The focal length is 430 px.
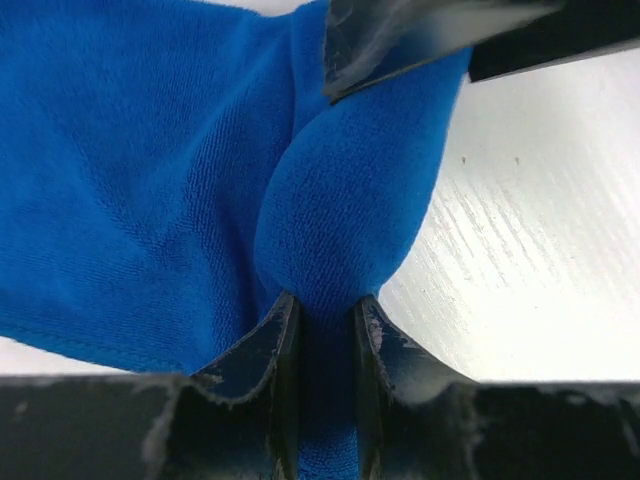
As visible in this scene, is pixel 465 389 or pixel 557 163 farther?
pixel 557 163

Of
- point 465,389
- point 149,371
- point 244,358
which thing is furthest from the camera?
point 149,371

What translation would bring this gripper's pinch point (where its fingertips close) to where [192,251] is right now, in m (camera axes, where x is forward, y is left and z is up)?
(0.014, 0.051, 0.015)

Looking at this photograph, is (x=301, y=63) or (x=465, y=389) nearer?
(x=465, y=389)

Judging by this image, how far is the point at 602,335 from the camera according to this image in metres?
0.17

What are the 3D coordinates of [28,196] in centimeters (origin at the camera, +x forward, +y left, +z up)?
(16.8, 11.1, 1.7)

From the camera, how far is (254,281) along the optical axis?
0.527 ft

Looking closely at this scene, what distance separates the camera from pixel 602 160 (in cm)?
16.3

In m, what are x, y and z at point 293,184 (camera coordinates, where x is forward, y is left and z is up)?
(0.128, 0.008, 0.016)

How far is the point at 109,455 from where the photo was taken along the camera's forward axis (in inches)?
1.27

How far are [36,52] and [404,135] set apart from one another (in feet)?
0.48

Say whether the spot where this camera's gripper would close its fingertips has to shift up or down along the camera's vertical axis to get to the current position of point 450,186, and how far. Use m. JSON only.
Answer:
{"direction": "up", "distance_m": 0.040}

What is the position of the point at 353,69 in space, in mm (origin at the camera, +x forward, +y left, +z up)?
(102, -8, 40)

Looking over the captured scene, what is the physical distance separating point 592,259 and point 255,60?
0.15 m

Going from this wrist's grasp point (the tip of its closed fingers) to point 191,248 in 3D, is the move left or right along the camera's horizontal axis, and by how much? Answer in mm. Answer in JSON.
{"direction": "left", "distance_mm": 51}

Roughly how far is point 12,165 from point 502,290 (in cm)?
19.7

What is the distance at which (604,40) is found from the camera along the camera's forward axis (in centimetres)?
9.5

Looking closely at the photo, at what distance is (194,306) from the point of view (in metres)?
0.16

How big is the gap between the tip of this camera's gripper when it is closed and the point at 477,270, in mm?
63

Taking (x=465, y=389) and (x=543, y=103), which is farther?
(x=543, y=103)

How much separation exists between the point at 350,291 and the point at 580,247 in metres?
0.10

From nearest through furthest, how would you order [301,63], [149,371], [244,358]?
[244,358]
[301,63]
[149,371]

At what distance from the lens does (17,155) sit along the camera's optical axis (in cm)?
16.9

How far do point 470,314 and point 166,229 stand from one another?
0.12 metres

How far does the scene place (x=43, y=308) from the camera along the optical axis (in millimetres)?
169

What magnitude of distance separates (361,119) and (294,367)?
0.242ft

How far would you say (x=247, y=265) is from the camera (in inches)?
6.40
